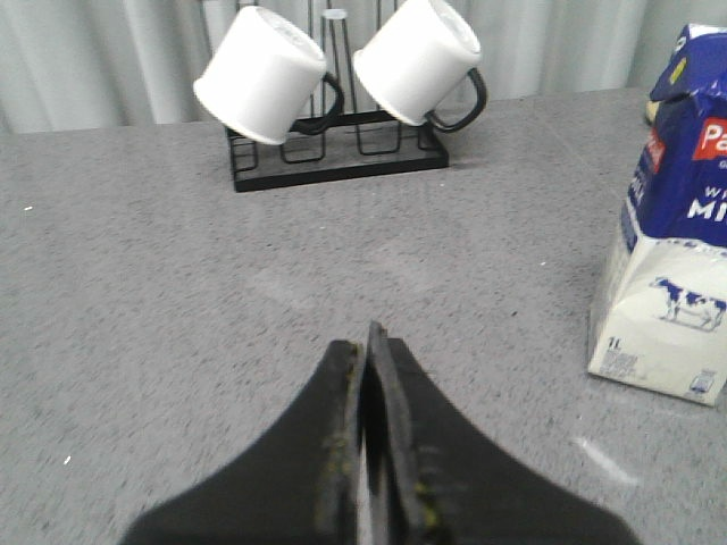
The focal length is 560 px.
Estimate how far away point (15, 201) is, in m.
0.546
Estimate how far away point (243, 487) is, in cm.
6.2
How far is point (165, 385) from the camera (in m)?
0.368
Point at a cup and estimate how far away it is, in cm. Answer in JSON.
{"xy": [266, 68], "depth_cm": 45.9}
